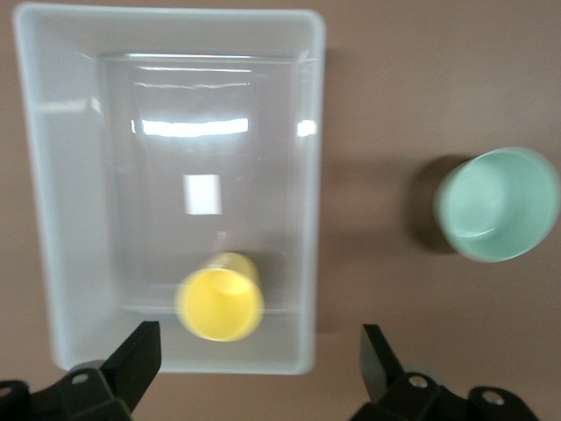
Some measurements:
Operator: Tell me the distance from the camera to the bowl at column 499, row 204. (in centimeters) Leave out the unit.
Robot: 40.0
Operator: Let me know whether the cup at column 220, row 303 is farther from the camera than 20 centimeters. Reply YES or NO.
Robot: YES.
Operator: Is the distance from the camera to point column 392, row 382 smaller than the distance from the camera to the bin at column 74, row 195? Reply YES or NO.
Robot: YES.
Operator: please estimate depth for point column 475, row 81
(in centimeters) Leave out the unit.
Robot: 37.4
Operator: Camera distance of point column 204, row 299 in centimeters? Leave out the unit.
Robot: 35.3
